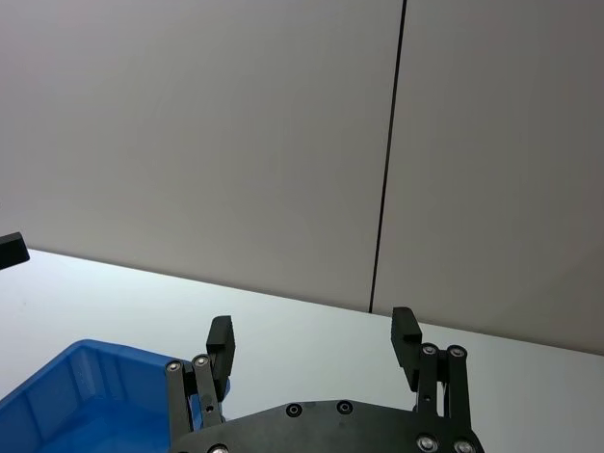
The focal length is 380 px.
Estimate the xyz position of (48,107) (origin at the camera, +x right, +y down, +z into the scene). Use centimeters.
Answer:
(-42.3, -19.9, 62.7)

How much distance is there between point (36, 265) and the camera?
2.255ft

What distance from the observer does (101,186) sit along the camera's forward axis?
65.8 centimetres

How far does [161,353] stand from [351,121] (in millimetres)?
391

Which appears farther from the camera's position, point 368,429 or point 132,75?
point 132,75

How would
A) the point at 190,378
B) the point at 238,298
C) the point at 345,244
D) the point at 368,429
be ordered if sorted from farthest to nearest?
the point at 238,298 > the point at 345,244 > the point at 190,378 > the point at 368,429

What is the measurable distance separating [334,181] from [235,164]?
0.498ft

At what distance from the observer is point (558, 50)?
39.2 cm

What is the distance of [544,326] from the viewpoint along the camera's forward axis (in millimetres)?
505

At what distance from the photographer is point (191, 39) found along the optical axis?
51.2 cm

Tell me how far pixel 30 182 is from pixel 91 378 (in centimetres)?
48.4

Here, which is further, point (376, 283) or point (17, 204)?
point (17, 204)

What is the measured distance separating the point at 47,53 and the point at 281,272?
19.82 inches

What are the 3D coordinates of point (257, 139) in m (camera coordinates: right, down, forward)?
(-0.063, -0.124, 0.537)

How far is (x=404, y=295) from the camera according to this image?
554 mm

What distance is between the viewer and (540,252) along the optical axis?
1.545 feet

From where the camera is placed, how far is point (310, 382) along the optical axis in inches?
17.77

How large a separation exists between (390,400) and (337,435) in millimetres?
372

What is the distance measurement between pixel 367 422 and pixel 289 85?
1.521 feet

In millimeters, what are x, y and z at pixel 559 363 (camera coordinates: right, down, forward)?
(323, 173, 473)

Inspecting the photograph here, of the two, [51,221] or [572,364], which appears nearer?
[572,364]

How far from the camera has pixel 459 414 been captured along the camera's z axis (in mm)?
117

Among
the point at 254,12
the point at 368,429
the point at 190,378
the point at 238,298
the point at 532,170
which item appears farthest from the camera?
the point at 238,298
